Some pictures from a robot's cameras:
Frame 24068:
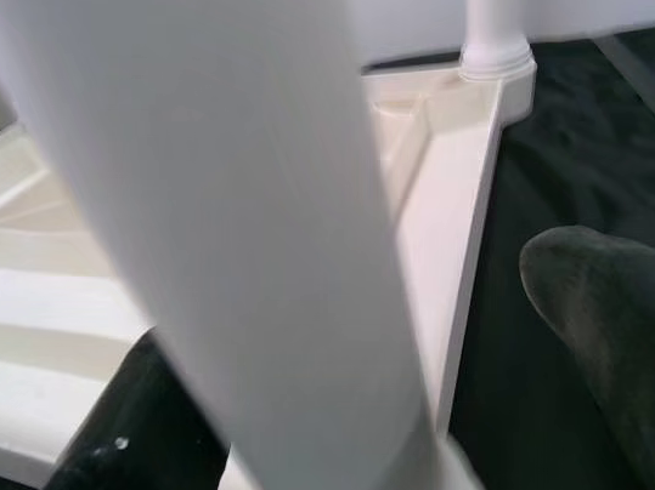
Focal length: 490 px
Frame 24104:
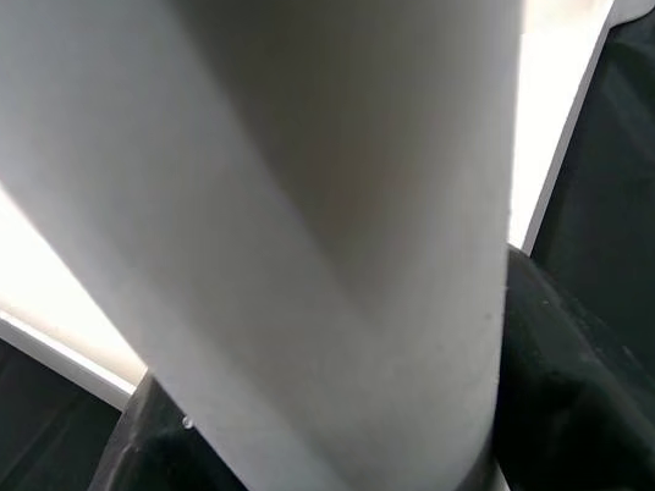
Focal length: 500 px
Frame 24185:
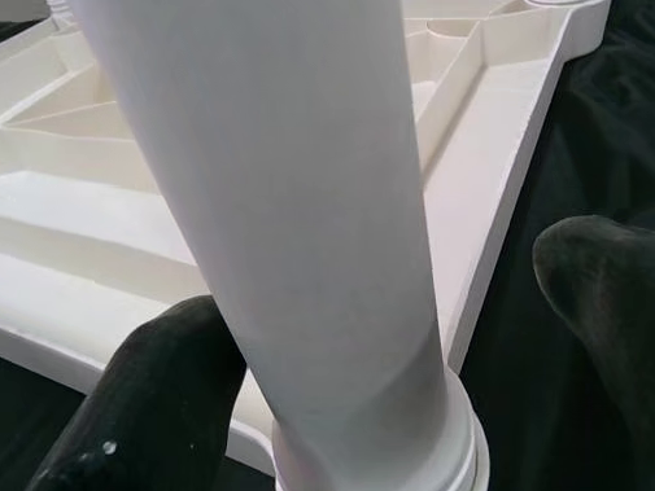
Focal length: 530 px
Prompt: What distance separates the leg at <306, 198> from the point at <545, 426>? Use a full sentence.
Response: The leg at <306, 198> and the point at <545, 426> sit about 120 millimetres from each other.

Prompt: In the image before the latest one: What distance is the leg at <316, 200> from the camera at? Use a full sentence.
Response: Seen from the camera, the leg at <316, 200> lies at a depth of 53 millimetres.

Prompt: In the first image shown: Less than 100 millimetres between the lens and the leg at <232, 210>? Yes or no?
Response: yes

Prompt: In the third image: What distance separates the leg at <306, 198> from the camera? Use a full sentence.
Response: Seen from the camera, the leg at <306, 198> lies at a depth of 58 millimetres.

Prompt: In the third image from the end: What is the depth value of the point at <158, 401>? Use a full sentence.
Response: The point at <158, 401> sits 68 millimetres from the camera.

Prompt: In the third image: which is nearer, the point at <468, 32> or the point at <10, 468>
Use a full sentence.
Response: Looking at the point at <468, 32> and the point at <10, 468>, what sits nearer the lens is the point at <10, 468>.

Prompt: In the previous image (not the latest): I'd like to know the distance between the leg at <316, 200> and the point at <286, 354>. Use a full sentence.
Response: The Euclidean distance from the leg at <316, 200> to the point at <286, 354> measures 22 millimetres.

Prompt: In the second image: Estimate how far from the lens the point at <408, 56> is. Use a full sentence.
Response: In camera coordinates, the point at <408, 56> has a depth of 48 millimetres.

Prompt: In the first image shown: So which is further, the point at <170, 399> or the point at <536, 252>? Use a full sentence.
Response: Comparing the point at <536, 252> and the point at <170, 399>, the more distant object is the point at <536, 252>.

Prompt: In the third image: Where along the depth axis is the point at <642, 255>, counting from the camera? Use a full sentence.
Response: The z-distance from the camera to the point at <642, 255> is 75 millimetres.

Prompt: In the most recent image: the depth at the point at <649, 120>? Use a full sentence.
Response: Along the camera's viewing axis, the point at <649, 120> is 256 millimetres out.

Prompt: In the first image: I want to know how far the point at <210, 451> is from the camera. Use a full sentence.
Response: Looking through the camera, the point at <210, 451> is about 72 millimetres away.

